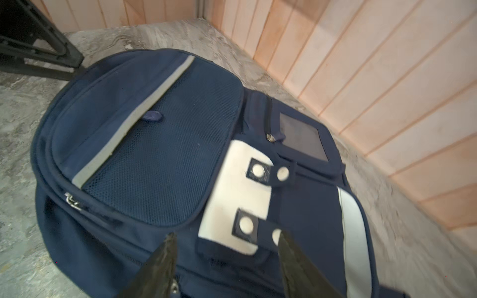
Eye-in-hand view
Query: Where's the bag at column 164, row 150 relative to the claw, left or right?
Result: Left.
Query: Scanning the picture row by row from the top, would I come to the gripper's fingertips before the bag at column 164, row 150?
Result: No.
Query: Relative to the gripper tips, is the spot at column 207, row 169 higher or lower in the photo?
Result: Higher.
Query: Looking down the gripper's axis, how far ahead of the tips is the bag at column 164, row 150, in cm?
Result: 9.7 centimetres.
